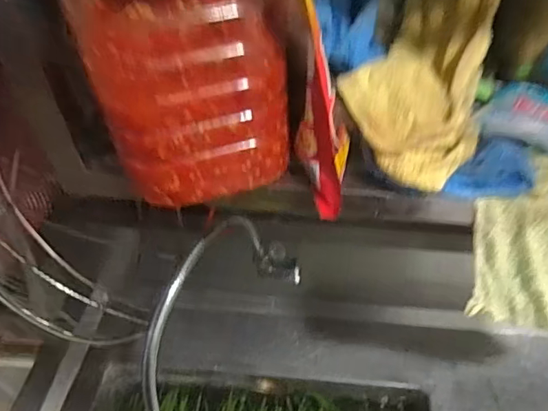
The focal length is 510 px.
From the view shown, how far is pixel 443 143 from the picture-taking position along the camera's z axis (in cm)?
34.1

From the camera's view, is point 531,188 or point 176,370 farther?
point 176,370

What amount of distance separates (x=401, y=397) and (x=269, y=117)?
0.65 m

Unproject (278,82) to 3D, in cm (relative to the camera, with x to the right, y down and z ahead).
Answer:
(0.4, -7.8, 33.4)

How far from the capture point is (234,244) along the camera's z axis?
2.802 feet

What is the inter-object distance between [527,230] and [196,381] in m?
0.65

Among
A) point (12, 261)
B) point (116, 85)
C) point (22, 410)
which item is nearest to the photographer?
point (116, 85)

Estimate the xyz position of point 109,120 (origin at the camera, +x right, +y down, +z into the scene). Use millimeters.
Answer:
(-102, -53, 339)

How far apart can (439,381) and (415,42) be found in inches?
20.87

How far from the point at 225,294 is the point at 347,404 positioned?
27.4cm

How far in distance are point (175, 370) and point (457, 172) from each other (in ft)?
2.14

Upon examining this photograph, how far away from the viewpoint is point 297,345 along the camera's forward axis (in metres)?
0.82

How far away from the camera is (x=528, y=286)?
397 millimetres

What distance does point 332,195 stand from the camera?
0.35 m

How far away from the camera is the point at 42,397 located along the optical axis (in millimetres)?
765

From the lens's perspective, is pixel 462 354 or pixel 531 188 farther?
pixel 462 354

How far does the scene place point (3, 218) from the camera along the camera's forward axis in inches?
20.54

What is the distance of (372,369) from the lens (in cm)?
80.8

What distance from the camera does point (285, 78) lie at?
33.6 cm

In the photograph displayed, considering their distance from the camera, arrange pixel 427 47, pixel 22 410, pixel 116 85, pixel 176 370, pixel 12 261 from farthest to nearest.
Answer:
pixel 176 370, pixel 22 410, pixel 12 261, pixel 427 47, pixel 116 85

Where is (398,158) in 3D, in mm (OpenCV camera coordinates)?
(84, -31, 339)

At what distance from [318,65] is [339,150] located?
0.06m

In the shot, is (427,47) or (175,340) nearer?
(427,47)
